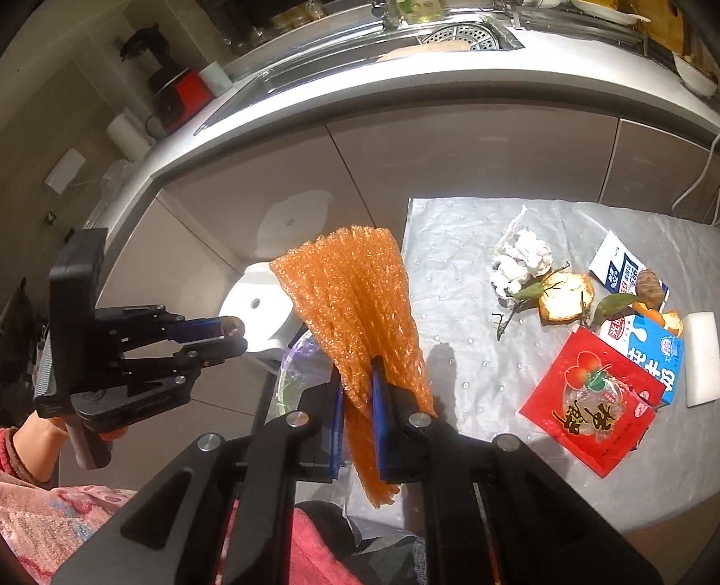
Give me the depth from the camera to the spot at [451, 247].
31.9 cm
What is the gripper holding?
An orange-brown, shiny ridged strip
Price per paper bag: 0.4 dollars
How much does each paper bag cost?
Each paper bag costs 0.4 dollars.
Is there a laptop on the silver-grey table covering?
No, there isn't.
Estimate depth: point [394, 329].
11.8 cm
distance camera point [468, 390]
23.8 cm
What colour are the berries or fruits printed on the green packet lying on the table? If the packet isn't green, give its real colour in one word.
Red
